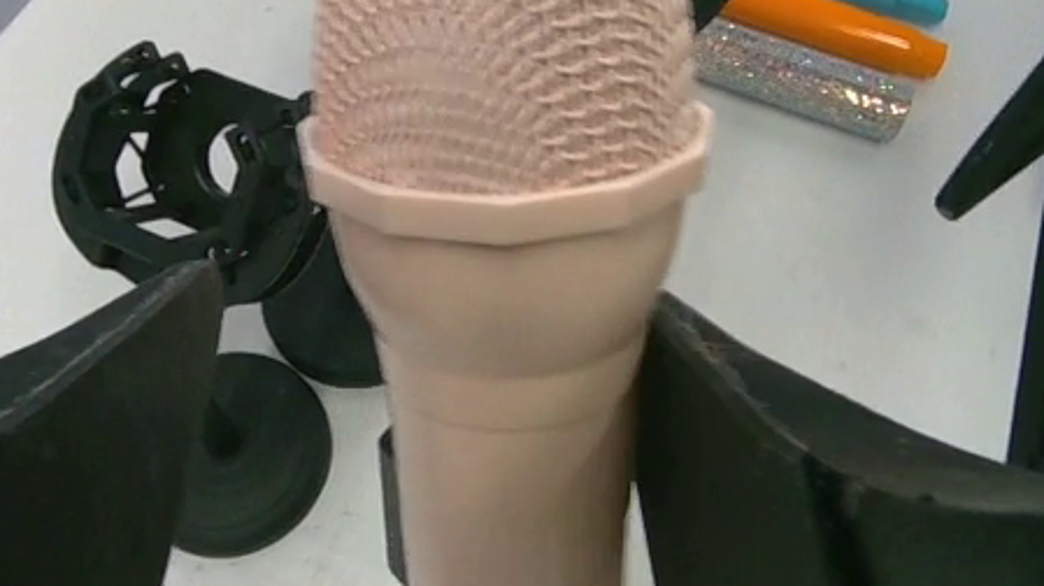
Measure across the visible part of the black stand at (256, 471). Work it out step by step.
Real size ≈ 10.1 cm
Edges: (230, 555), (288, 369)
Size in the image = √((288 - 230)² + (555 - 369)²) = 195 px
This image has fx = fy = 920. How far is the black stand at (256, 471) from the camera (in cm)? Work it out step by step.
Distance = focal length · real size / size in the image = 920 · 10.1 / 195 = 47.7 cm
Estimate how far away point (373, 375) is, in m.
0.52
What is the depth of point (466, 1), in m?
0.10
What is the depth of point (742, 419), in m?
0.09
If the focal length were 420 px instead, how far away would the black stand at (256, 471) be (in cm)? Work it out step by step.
Distance = focal length · real size / size in the image = 420 · 10.1 / 195 = 21.8 cm
